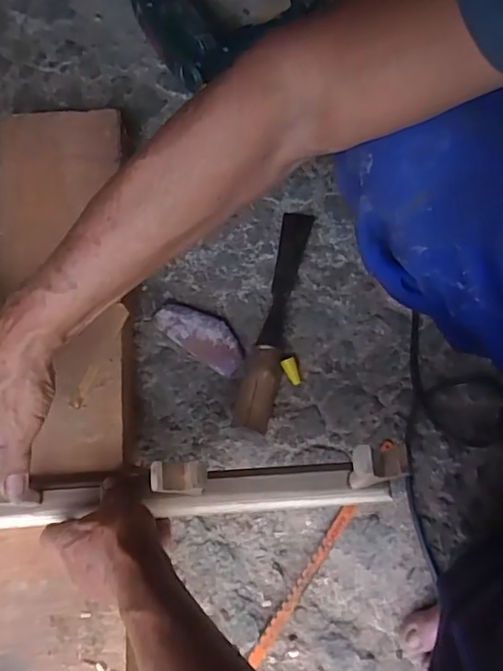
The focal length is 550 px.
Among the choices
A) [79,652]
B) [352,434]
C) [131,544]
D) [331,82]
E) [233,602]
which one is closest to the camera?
[331,82]

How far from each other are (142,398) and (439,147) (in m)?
0.43

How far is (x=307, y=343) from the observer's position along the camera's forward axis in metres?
0.65

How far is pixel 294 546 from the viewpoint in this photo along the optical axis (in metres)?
0.58

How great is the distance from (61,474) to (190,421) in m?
0.15

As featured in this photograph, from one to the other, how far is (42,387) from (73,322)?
53mm

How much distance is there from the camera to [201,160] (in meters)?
0.32

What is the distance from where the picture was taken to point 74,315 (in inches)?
14.12

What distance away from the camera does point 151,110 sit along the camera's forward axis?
751 millimetres

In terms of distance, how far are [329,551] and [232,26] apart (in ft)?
2.40

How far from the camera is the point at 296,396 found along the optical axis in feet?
2.04

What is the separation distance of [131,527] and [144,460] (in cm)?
19.5

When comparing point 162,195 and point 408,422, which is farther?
point 408,422

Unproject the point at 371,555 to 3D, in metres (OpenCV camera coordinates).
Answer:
(0.124, 0.229, 0.569)

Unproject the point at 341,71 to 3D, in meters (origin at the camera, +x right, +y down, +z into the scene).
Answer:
(0.045, -0.134, 0.283)

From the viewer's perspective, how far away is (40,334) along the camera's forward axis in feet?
1.15

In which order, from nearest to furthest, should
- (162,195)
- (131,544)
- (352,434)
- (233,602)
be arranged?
(162,195), (131,544), (233,602), (352,434)

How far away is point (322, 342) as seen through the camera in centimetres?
64.8

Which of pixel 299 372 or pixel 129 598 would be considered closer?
pixel 129 598

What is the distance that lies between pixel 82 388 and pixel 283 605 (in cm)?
30.0

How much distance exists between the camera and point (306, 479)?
20.18 inches

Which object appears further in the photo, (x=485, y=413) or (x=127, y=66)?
(x=127, y=66)

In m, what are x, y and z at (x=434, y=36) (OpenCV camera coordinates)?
(0.084, -0.137, 0.256)
